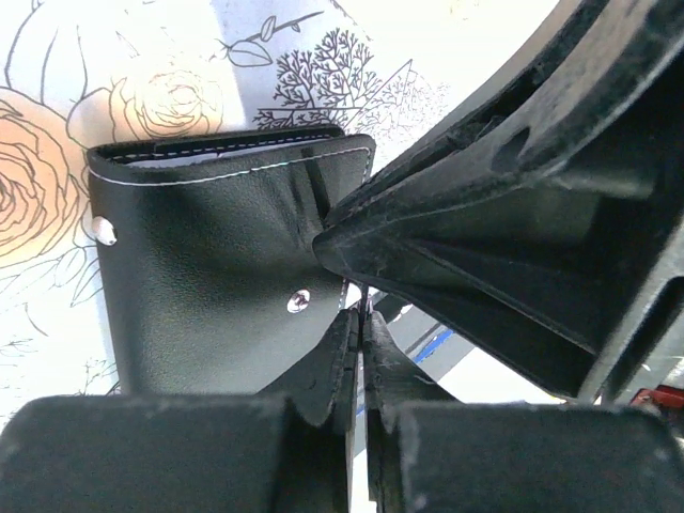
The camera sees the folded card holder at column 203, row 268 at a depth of 117 mm.
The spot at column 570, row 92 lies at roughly 56 mm from the camera.
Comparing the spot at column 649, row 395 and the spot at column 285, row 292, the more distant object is the spot at column 285, row 292.
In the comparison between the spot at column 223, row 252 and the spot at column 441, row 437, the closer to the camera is the spot at column 441, row 437.
